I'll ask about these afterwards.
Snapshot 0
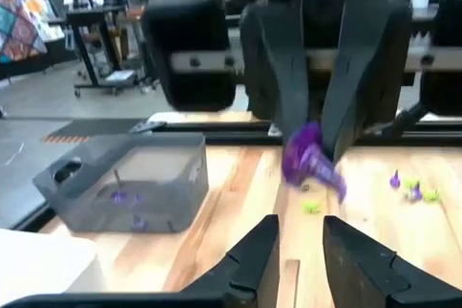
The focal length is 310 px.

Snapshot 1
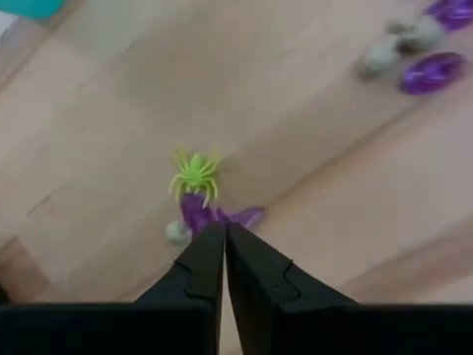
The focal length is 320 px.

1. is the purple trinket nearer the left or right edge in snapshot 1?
right
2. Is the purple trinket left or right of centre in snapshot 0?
right
